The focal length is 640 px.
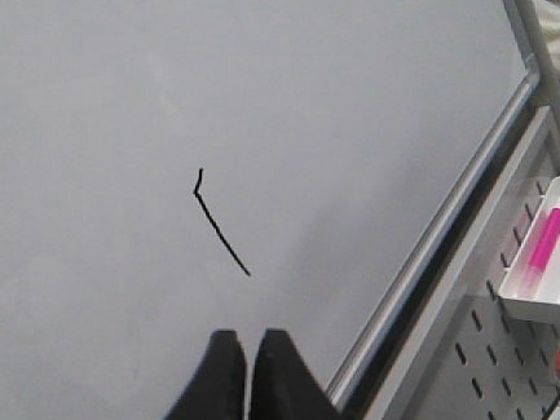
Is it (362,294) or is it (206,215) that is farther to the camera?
(362,294)

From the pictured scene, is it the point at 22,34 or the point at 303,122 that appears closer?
the point at 22,34

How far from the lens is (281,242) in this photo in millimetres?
391

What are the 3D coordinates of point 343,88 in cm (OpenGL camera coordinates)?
(4.4, 8.5, -44.5)

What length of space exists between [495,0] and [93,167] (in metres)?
0.48

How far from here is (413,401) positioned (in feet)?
1.63

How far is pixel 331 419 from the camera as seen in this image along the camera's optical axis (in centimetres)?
8.4

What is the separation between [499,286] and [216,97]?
0.38 metres

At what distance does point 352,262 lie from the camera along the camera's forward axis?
443 millimetres

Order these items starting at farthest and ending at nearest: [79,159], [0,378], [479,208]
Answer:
[479,208]
[79,159]
[0,378]

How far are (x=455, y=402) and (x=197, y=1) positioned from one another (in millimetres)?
388

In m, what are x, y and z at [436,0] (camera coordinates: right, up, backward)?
(0.132, 0.178, -0.546)

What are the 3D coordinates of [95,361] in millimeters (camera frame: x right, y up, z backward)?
(-86, -70, -295)

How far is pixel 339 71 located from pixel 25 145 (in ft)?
0.78

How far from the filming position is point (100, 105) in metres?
0.30

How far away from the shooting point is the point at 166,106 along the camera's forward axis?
0.33 meters

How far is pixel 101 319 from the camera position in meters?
0.30

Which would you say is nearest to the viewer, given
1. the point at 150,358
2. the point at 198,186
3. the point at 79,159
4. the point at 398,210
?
the point at 79,159

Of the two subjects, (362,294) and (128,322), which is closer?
(128,322)

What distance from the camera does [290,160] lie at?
1.317ft

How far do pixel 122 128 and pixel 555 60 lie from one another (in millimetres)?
552

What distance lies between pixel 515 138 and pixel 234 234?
0.42 meters

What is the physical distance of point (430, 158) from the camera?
1.728 feet
